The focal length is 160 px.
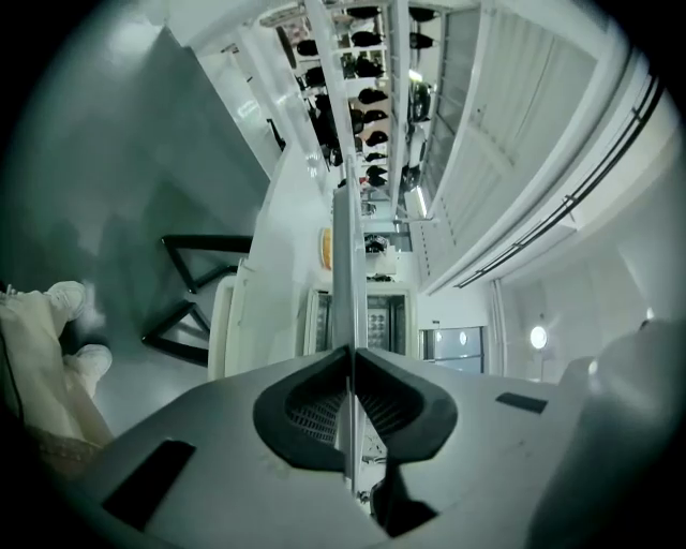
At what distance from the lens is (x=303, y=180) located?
36.7 cm

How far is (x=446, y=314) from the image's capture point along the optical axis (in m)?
4.09

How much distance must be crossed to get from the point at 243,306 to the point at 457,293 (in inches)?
207.32

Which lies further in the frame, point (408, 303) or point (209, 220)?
point (209, 220)

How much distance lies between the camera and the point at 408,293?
35.7 centimetres

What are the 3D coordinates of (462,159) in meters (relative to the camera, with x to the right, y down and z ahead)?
(2.032, -2.003, 2.116)

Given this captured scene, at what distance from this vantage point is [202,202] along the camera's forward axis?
2.222ft

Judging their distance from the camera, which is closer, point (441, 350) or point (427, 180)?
point (427, 180)

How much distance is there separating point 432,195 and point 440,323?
150.14 inches

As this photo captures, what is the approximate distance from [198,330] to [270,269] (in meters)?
0.89

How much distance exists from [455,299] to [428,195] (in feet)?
12.36

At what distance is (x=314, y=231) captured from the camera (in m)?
0.46

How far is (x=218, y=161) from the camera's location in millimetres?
723

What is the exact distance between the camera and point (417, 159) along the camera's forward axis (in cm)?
108.8

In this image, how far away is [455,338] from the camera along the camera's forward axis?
398.3 cm

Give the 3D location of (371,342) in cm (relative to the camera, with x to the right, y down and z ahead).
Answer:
(9.1, 24.8, 55.4)

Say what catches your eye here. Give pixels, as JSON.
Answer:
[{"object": "tray", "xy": [343, 258]}]

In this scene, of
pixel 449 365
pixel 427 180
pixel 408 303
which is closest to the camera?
pixel 408 303
